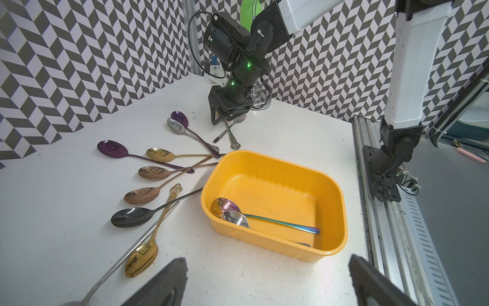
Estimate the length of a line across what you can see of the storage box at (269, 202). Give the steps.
Actual size ≈ 24.1 cm
Opposite edges: (206, 183), (346, 226)
Size in the image = √((346 - 206)² + (226 - 183)²) = 146 px
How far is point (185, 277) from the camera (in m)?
0.094
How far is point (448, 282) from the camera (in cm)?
29.9
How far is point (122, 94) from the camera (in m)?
0.504
